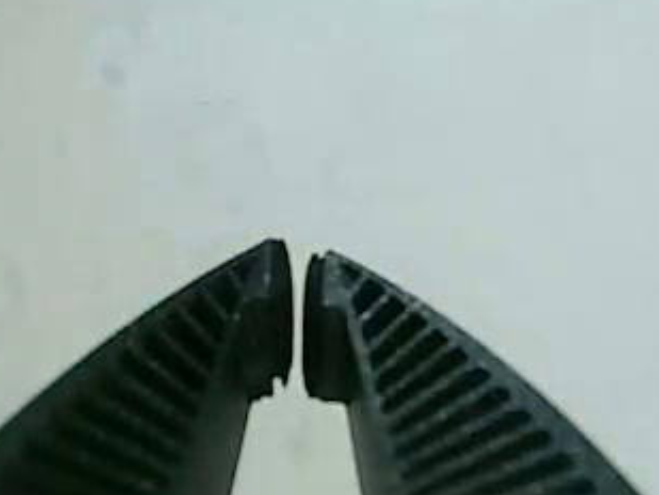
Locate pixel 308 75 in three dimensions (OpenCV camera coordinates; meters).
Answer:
(-0.008, -0.063, 0.351)

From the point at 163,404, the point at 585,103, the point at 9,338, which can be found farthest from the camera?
the point at 585,103

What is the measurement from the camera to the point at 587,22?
0.399 meters

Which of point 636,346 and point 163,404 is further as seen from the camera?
point 636,346

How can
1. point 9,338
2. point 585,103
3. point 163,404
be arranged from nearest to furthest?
point 163,404 < point 9,338 < point 585,103

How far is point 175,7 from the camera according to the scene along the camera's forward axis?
1.209ft

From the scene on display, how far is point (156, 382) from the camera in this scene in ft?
0.361

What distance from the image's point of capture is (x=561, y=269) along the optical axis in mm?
301

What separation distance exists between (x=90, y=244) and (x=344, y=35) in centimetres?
14.0

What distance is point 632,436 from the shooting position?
0.860ft

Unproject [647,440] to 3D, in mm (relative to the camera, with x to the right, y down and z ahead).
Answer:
(86, 52, 262)

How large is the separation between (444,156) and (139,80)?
11.1 cm

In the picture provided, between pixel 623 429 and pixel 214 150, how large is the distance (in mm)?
154

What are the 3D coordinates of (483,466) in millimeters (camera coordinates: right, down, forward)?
(15, 21, 96)

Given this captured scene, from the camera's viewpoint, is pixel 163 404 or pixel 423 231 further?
pixel 423 231

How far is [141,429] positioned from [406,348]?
3.2cm

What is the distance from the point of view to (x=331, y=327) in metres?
0.124

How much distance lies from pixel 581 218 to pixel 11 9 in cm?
21.9

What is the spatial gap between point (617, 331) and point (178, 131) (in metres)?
0.155

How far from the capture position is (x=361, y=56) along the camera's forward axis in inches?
14.27

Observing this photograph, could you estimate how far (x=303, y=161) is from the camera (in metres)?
0.321

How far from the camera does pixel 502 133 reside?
343 millimetres
